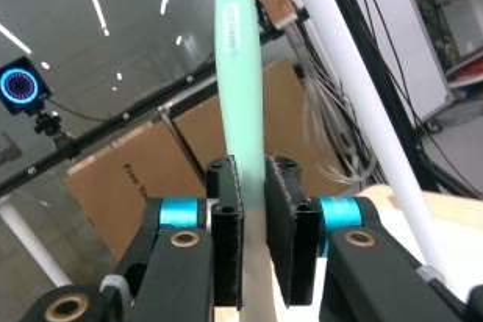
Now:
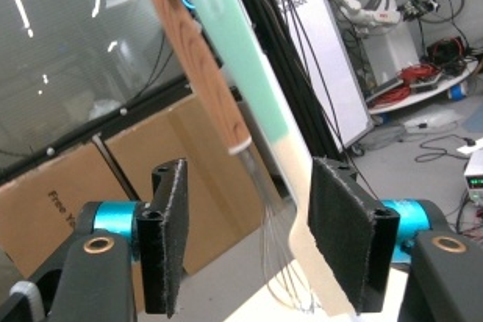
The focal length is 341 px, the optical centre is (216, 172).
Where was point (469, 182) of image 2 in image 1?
out of view
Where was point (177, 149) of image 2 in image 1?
hidden
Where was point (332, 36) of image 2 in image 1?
[407, 8]
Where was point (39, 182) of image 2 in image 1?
[116, 155]
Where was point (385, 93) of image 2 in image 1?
[469, 63]
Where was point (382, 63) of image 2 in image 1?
[466, 31]
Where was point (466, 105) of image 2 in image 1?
out of view
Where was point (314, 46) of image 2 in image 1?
[385, 16]
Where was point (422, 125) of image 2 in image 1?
out of view
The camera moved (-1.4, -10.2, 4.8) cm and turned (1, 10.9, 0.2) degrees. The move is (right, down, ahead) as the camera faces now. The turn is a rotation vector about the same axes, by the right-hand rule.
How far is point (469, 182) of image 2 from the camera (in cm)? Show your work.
In image 1: out of view, so can't triangulate
Estimated depth ≈ 135.9 cm
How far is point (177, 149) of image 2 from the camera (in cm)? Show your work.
In image 1: hidden, so can't triangulate
Estimated depth ≈ 187.6 cm
